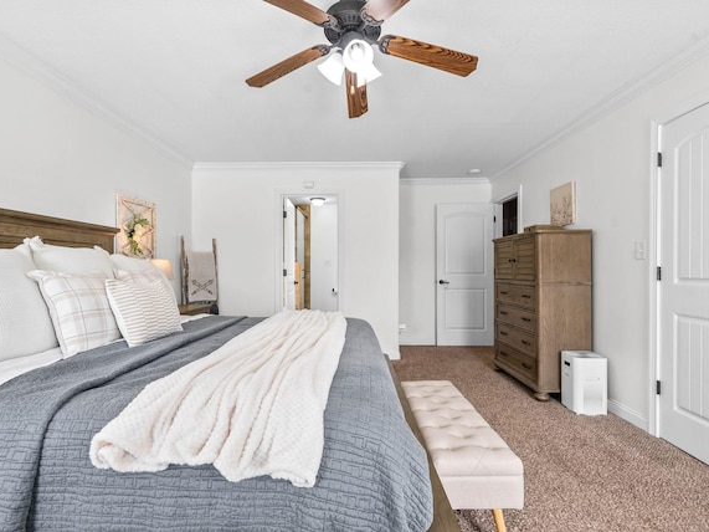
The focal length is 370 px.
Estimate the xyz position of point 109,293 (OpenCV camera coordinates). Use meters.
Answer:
(-1.18, 0.13, 1.76)

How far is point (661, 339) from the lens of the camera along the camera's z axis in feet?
8.02

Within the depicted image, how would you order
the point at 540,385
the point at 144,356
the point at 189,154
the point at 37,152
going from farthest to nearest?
the point at 189,154
the point at 540,385
the point at 37,152
the point at 144,356

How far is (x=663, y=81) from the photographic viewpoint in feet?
7.97

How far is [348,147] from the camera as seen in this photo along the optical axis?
12.9 ft

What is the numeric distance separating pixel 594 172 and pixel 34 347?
387 centimetres

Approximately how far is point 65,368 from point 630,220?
3.44 m

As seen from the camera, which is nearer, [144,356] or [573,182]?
[144,356]

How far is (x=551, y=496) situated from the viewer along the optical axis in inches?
70.9

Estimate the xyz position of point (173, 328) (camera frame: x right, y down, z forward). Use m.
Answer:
(-0.99, 0.34, 2.00)

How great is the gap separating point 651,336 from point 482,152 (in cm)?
245

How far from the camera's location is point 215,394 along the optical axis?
39.0 inches

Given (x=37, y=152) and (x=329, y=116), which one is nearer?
(x=37, y=152)

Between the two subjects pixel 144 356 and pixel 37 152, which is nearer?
pixel 144 356

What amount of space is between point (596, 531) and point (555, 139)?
3271 mm

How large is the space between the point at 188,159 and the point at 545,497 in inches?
178

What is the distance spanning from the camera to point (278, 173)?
15.0ft

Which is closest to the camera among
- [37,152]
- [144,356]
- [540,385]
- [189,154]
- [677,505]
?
[144,356]

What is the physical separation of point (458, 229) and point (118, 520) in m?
4.98

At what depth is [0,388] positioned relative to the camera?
1090 mm

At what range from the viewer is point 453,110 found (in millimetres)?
3017

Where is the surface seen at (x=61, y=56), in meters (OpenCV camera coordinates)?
(-1.80, -1.28, 2.23)

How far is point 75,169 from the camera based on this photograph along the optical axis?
8.76 ft
